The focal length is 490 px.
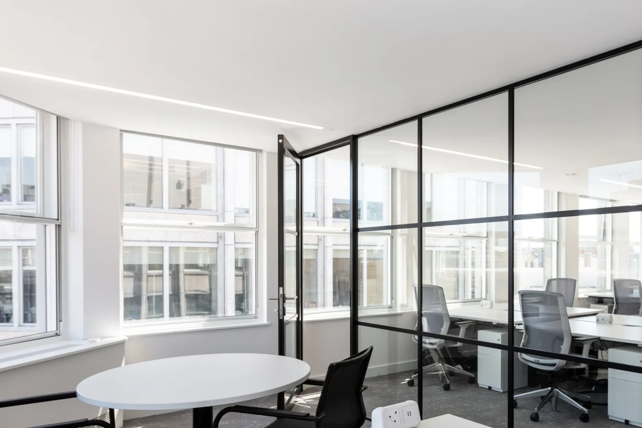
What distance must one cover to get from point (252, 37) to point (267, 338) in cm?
350

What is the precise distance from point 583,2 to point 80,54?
9.39 feet

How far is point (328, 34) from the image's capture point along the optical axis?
9.51ft

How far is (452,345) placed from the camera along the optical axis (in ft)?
12.4

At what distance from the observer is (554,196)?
119 inches

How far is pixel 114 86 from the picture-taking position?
3962mm

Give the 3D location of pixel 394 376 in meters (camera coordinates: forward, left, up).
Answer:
(4.43, -0.70, -1.53)

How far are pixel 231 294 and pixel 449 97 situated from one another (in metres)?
3.24

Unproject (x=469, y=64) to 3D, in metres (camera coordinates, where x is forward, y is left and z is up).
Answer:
(3.15, -0.97, 0.94)

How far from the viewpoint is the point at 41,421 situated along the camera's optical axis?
4.06 metres

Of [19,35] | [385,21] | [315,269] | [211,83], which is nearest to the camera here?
[385,21]

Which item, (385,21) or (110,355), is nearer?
(385,21)

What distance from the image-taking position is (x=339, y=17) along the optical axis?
269 centimetres

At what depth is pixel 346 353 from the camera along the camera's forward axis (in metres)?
5.33

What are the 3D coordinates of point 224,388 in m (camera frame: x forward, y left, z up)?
(2.49, 0.46, -0.88)

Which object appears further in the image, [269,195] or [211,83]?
[269,195]

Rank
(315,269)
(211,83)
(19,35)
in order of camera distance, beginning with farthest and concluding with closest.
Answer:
(315,269) → (211,83) → (19,35)

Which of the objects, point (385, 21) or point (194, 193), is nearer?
point (385, 21)

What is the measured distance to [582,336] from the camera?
276 centimetres

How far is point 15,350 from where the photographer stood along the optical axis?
4325mm

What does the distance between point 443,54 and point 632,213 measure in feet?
4.79

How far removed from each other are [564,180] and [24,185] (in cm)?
427

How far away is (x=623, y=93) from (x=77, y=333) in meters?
4.77
